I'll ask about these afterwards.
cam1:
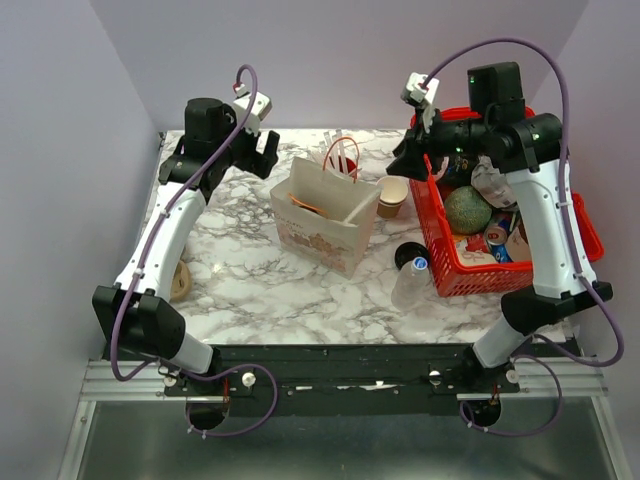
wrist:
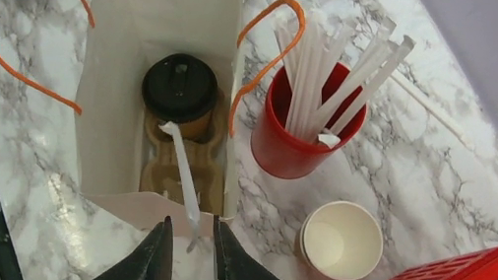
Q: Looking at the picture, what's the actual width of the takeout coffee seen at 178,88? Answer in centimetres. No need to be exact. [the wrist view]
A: Around 9 cm
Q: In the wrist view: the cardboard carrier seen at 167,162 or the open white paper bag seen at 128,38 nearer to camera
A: The open white paper bag
